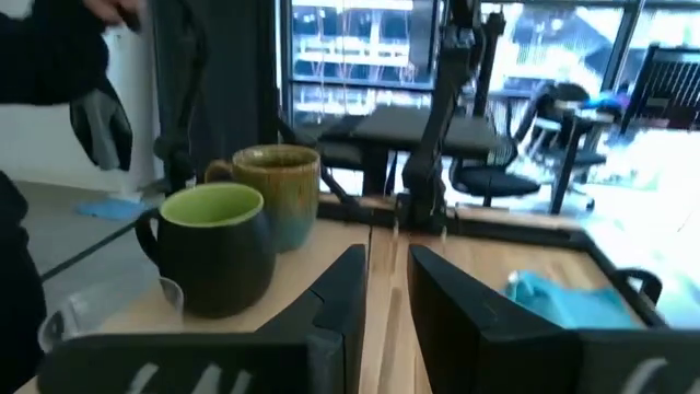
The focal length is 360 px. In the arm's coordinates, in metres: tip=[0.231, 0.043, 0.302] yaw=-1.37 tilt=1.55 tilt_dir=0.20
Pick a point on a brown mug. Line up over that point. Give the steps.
Brown mug: pixel (277, 187)
Spot straight below the gripper: below the image
Error right in the image ≈ -0.091 m
Error up in the image ≈ 0.261 m
Image right, in the arm's axes = (cos(yaw), sin(yaw)) = (cos(-1.37), sin(-1.37)) = (0.199, -0.980)
Image up, in the arm's axes = (-sin(yaw), cos(yaw)) = (0.980, 0.199)
Move = error right · image right + error up · image up = -0.091 · (0.199, -0.980) + 0.261 · (0.980, 0.199) = (0.238, 0.141) m
Target = tip + move = (0.231, 0.043) + (0.238, 0.141) = (0.469, 0.184) m
Length of the move = √(0.238² + 0.141²) = 0.277 m
Lined up before moving (within 0.02 m)? 0.277 ≥ 0.02, so no
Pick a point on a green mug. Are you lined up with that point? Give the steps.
Green mug: pixel (213, 246)
Spot straight below the gripper: below the image
Error right in the image ≈ -0.118 m
Error up in the image ≈ 0.148 m
Image right, in the arm's axes = (cos(yaw), sin(yaw)) = (cos(-1.37), sin(-1.37)) = (0.199, -0.980)
Image up, in the arm's axes = (-sin(yaw), cos(yaw)) = (0.980, 0.199)
Move = error right · image right + error up · image up = -0.118 · (0.199, -0.980) + 0.148 · (0.980, 0.199) = (0.122, 0.145) m
Target = tip + move = (0.231, 0.043) + (0.122, 0.145) = (0.353, 0.188) m
Length of the move = √(0.122² + 0.145²) = 0.189 m
Lined up (within 0.02 m)? 0.189 ≥ 0.02, so no
